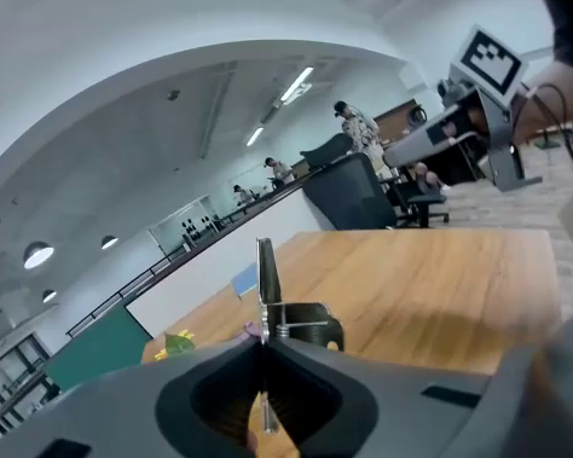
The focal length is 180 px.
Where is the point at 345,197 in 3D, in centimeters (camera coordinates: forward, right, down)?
(110.4, 35.7, -19.2)

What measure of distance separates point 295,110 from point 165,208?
4531mm

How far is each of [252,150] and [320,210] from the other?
5.086 metres

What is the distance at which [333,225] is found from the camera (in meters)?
1.075

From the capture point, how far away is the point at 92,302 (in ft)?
9.376

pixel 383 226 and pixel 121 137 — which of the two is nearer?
pixel 383 226

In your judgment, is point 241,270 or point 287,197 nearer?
point 241,270

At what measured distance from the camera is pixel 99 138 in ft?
6.486

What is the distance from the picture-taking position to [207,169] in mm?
4711

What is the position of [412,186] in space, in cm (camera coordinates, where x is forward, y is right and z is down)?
(161.6, 121.7, -41.7)

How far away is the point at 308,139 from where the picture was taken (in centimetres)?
500.2

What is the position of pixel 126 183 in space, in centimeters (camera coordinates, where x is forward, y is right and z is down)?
(351.7, -399.2, -128.5)

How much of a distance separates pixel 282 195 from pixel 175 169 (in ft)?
15.054

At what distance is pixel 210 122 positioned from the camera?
3.840 metres

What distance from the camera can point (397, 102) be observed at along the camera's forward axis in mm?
3361

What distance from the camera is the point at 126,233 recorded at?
353.3 centimetres

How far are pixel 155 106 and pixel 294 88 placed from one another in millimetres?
2909

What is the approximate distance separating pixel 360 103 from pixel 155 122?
4496 mm

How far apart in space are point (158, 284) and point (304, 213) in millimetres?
855

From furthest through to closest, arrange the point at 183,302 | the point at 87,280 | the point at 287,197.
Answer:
the point at 87,280
the point at 287,197
the point at 183,302

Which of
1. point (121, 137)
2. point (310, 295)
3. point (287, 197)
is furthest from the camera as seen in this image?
point (121, 137)

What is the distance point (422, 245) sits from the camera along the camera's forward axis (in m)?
0.444

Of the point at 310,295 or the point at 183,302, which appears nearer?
the point at 310,295
